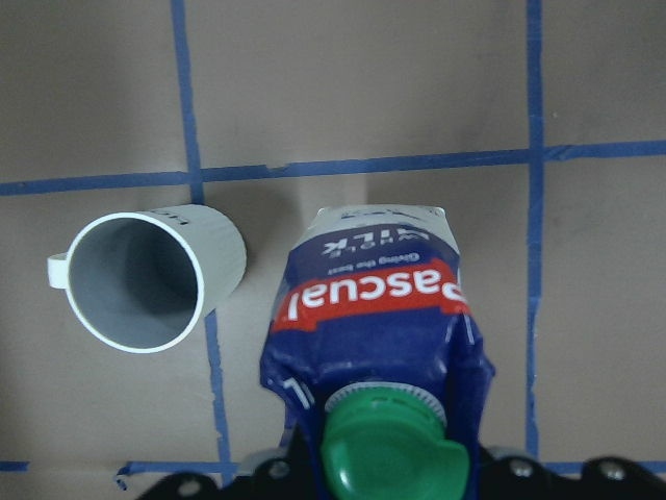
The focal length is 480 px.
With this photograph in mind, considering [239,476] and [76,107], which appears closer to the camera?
[239,476]

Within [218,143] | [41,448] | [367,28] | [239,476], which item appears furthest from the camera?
[41,448]

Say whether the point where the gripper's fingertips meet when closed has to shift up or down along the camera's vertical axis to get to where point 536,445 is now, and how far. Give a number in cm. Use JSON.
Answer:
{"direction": "down", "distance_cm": 9.3}

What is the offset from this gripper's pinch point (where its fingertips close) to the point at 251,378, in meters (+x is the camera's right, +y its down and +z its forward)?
(-0.078, 0.044, 0.224)

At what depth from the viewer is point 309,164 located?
34.9cm

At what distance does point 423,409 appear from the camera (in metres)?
0.11

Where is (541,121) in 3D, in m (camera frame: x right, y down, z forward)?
(0.141, -0.088, 0.330)

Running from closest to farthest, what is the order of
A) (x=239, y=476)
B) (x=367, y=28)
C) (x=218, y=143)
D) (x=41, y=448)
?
(x=239, y=476), (x=367, y=28), (x=218, y=143), (x=41, y=448)

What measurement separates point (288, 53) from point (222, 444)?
308 mm

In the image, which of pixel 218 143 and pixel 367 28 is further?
pixel 218 143

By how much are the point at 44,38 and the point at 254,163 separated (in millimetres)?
177

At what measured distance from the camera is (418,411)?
113 mm

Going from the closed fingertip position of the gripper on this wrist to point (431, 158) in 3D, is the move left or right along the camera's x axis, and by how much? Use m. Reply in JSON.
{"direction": "right", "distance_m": 0.056}

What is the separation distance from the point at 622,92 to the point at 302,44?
21.9 centimetres

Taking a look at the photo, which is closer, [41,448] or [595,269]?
[595,269]

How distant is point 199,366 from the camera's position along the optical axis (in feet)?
1.27

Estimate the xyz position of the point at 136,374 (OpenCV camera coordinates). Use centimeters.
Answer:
(-16.1, 10.1, 39.3)

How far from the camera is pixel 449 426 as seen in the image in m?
0.12

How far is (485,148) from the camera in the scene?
33.7cm

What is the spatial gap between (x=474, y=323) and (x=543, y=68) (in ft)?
0.88

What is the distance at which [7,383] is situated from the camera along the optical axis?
0.41 m

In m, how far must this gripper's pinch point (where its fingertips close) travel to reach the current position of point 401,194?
0.21

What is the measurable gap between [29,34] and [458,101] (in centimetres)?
31.2

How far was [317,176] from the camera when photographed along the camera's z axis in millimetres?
350

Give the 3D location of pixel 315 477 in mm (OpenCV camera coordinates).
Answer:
(-4, 52, 110)

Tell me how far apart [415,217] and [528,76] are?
0.19 meters

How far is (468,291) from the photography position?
14.01 inches
